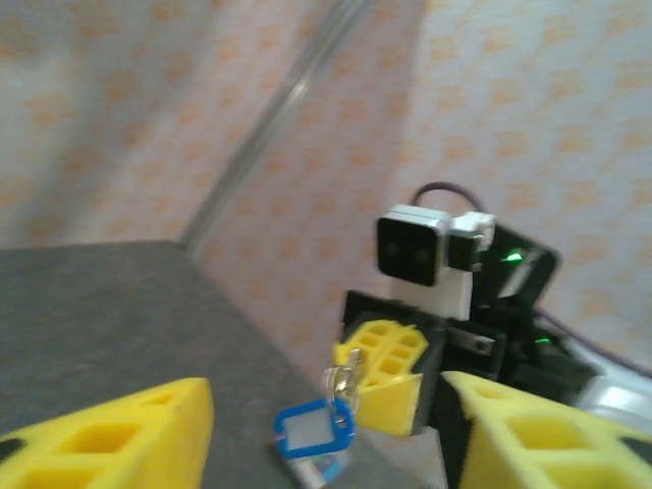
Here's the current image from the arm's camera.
Prompt: Follow the gripper's pointing line: does it get within 2 inches of the blue key? Reply YES or NO.
Response: NO.

Prompt: With 4 inches more along my pointing direction, would I still be short of the blue key? Reply YES or NO.
Response: NO.

